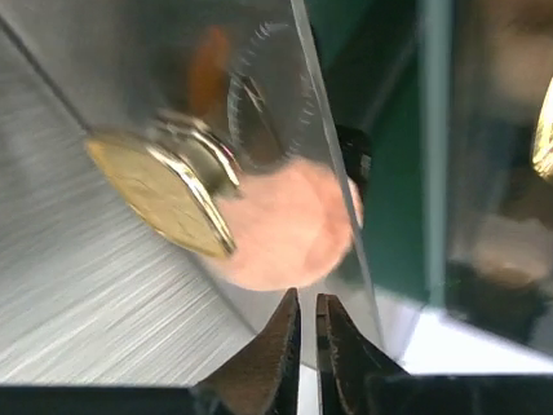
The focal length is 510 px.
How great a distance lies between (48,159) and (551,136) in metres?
0.121

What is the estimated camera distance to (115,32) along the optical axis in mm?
134

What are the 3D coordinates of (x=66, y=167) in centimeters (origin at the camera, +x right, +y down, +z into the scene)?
(-5.6, -1.0, 14.1)

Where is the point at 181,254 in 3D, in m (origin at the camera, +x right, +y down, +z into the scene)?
(-0.035, 0.018, 0.194)

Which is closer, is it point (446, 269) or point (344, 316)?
point (344, 316)

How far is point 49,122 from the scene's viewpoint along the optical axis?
133 millimetres

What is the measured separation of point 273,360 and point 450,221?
11.0 cm

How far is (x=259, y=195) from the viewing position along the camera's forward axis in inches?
5.43

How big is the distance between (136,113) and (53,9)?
0.102 feet

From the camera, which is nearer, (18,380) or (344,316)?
(344,316)

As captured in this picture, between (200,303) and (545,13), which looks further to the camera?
(200,303)

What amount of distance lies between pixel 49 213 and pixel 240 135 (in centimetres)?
5.5

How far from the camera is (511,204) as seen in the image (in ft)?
0.517

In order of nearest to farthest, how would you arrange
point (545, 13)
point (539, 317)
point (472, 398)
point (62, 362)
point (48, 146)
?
point (472, 398), point (545, 13), point (48, 146), point (62, 362), point (539, 317)

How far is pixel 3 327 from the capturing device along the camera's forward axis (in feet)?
0.449

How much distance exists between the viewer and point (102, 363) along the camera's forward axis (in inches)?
6.78

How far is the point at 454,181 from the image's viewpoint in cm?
16.0

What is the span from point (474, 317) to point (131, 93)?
0.179 m

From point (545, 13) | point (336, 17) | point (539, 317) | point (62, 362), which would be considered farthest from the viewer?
point (336, 17)

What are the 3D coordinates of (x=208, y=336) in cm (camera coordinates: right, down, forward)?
(-3.0, 5.8, 22.7)

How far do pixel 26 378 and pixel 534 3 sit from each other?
0.160 meters

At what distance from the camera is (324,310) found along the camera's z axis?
0.399 feet

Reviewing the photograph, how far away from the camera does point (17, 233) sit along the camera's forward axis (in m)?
0.133
